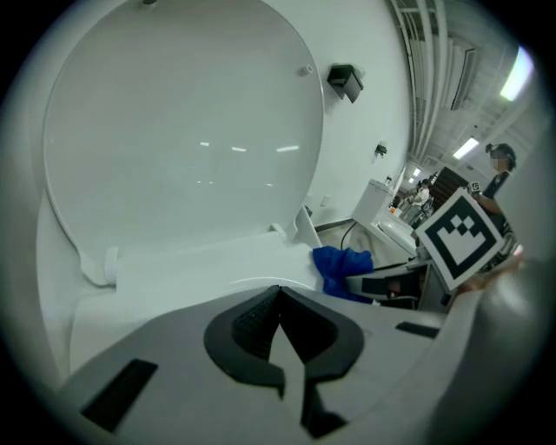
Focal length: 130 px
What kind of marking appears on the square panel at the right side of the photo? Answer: It bears a black-and-white pattern of blocky squares, resembling a fiducial marker.
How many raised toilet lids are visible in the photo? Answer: There is one raised toilet lid visible.
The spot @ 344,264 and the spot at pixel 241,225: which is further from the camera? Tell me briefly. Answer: I'd go with the spot at pixel 241,225.
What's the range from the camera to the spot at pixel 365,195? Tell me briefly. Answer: 0.839 meters or so.
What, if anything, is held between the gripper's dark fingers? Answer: The gripper does not appear to be holding anything.
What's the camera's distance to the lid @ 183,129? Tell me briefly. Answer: Depth: 0.107 meters.
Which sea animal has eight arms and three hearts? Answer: The octopus
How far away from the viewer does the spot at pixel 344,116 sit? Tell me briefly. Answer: Maybe 0.609 meters.
